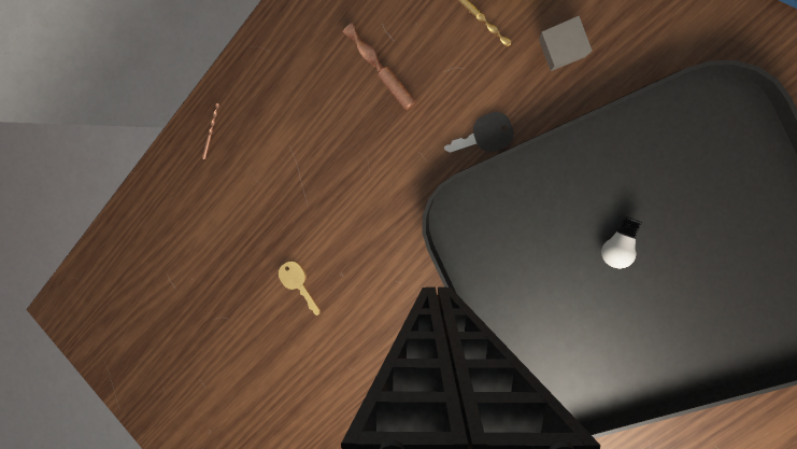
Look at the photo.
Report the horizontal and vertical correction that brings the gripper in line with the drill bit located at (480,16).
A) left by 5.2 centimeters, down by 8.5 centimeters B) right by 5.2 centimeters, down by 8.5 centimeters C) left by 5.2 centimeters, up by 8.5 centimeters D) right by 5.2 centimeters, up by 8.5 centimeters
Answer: D
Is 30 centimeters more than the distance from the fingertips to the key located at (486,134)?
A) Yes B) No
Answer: A
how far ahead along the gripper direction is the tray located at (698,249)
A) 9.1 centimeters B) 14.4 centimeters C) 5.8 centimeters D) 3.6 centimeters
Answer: B
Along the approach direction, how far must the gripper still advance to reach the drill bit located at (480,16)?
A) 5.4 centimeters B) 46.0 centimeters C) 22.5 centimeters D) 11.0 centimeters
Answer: C
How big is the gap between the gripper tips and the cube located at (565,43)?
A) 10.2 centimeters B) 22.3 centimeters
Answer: B
